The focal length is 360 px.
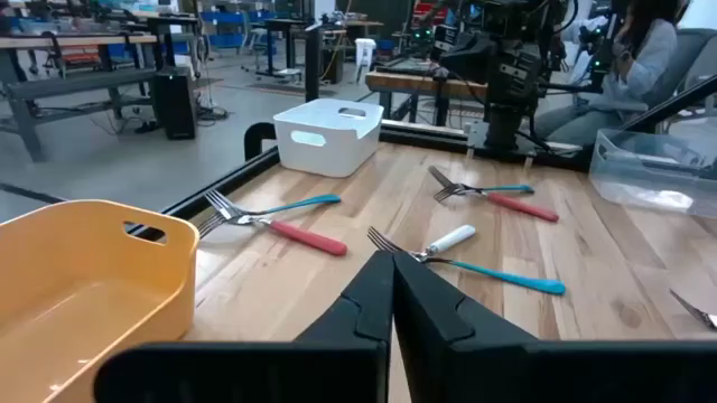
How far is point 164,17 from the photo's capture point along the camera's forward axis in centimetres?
336.1

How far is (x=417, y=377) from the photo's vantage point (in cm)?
7.7

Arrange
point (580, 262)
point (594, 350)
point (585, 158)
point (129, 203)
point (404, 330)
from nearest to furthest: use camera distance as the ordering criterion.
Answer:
1. point (594, 350)
2. point (404, 330)
3. point (580, 262)
4. point (585, 158)
5. point (129, 203)

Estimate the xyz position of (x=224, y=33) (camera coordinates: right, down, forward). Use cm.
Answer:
(-185.6, -234.7, 489.8)

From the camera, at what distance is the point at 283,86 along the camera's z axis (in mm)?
5216

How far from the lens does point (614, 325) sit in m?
0.314

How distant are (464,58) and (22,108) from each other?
11.507ft

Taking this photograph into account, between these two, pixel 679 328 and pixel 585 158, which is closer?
pixel 679 328

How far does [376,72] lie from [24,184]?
2478 mm

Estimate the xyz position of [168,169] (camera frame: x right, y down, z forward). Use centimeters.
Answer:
(-146.5, -27.4, 274.7)

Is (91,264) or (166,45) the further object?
(166,45)

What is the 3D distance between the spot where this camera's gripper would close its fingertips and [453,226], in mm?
360

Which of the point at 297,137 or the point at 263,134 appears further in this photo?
the point at 263,134

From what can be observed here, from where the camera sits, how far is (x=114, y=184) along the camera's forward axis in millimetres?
2485

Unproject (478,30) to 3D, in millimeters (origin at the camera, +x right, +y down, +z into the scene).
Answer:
(174, -258, 532)

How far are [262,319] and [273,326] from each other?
0.52 inches

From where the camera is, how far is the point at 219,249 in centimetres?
38.1

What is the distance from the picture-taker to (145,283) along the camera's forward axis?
0.320 metres

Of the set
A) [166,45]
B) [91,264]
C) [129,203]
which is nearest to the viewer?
[91,264]

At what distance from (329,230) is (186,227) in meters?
0.176

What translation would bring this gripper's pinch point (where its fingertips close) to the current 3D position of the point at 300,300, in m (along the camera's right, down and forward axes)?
(-0.063, 0.065, 0.209)

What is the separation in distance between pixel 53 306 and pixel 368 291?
323 mm

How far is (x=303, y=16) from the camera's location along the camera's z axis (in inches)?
172.73

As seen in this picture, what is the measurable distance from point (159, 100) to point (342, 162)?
11.428 ft

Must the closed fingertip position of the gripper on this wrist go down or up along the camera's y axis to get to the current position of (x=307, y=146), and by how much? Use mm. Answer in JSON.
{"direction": "up", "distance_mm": 110}

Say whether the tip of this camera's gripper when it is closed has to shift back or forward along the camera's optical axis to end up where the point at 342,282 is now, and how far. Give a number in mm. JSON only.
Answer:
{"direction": "forward", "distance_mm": 235}

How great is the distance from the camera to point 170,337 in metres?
0.262
